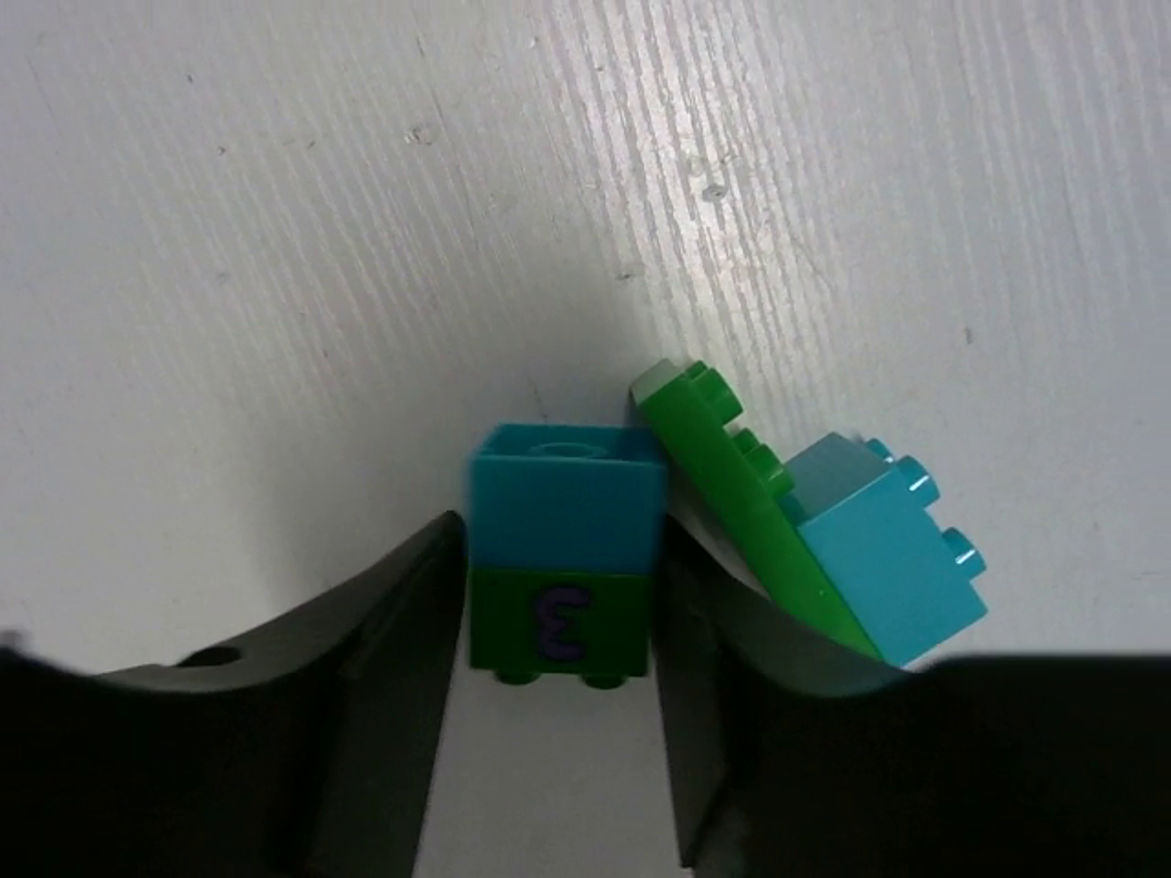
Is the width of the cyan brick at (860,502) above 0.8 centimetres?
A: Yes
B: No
A
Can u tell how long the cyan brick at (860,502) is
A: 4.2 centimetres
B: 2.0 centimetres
A
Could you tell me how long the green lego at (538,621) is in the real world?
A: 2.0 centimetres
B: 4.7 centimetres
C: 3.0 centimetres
C
